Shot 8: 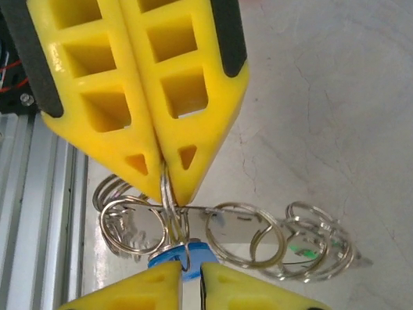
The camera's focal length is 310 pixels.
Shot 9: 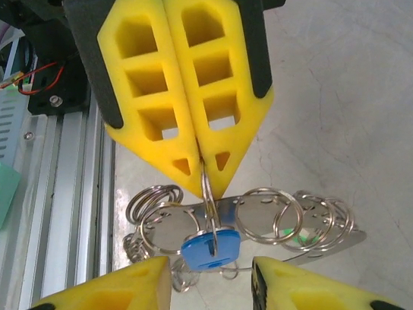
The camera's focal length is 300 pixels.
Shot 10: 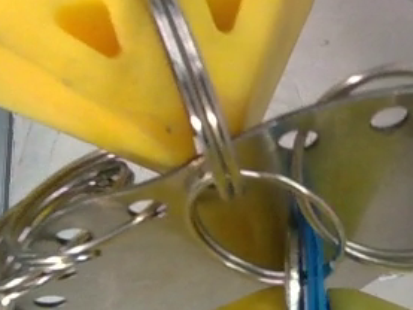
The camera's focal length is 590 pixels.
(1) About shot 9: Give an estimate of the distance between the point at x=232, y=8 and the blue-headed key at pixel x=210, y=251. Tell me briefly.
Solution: About 8.3 cm apart.
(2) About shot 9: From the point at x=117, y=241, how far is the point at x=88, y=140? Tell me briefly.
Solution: That's roughly 11.9 cm.
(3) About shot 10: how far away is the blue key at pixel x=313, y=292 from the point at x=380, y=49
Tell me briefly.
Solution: I get 25.8 cm.
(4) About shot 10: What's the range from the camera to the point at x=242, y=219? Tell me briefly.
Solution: I'd estimate 8.7 cm.
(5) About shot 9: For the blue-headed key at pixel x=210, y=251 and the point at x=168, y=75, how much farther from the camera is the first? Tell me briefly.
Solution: That's about 2.8 cm.
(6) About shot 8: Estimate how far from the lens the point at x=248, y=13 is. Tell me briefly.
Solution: The point at x=248, y=13 sits about 38.9 cm away.
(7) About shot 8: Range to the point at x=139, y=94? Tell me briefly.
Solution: 7.2 cm from the camera.
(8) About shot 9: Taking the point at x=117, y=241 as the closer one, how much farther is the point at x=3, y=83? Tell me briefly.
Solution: 7.7 cm.
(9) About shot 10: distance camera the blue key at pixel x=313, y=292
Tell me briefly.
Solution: Depth: 7.8 cm.
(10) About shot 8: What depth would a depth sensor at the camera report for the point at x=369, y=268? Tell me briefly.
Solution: Close to 24.2 cm.
